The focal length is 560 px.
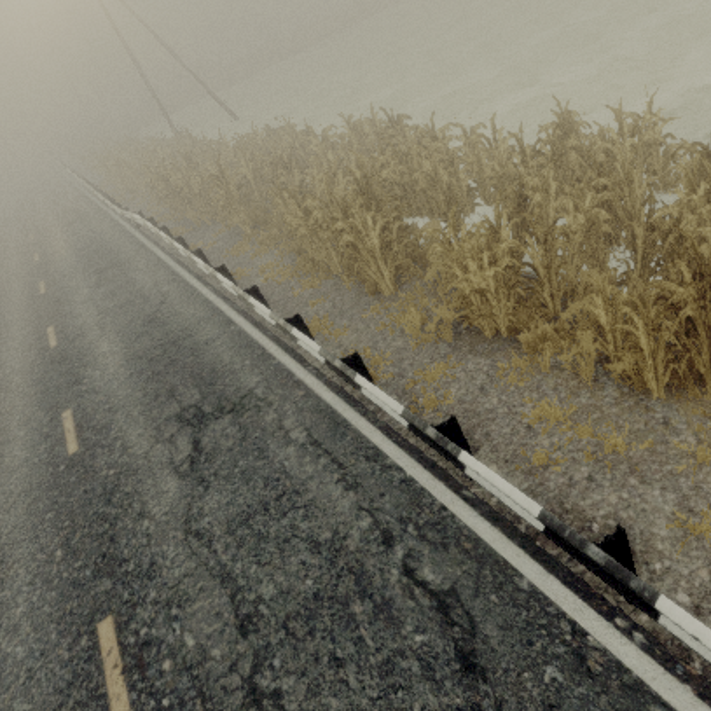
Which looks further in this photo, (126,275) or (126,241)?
(126,241)

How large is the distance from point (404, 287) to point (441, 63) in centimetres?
2200

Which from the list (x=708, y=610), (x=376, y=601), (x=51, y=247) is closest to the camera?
(x=708, y=610)

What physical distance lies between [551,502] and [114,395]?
334 inches

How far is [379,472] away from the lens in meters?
6.49

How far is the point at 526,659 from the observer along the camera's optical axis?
425 centimetres

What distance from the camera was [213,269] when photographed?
38.9 feet

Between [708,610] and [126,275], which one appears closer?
[708,610]

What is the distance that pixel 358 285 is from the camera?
1083 cm

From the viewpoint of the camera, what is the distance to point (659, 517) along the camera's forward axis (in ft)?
15.8

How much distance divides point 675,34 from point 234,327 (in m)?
16.3

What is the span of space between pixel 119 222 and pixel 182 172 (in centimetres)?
647

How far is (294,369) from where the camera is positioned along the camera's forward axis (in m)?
9.11

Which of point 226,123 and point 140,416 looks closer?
point 140,416

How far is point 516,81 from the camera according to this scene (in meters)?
19.5

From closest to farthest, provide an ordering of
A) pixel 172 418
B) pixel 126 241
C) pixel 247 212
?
pixel 172 418, pixel 247 212, pixel 126 241

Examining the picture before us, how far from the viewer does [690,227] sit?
6.34 meters

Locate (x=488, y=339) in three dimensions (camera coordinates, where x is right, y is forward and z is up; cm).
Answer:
(191, 783, 22)

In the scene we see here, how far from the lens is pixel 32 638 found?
22.0 feet

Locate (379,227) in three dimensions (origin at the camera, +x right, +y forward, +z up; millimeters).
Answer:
(473, 10105, 2307)

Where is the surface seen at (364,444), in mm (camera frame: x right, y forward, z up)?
(131, 6995, -1113)
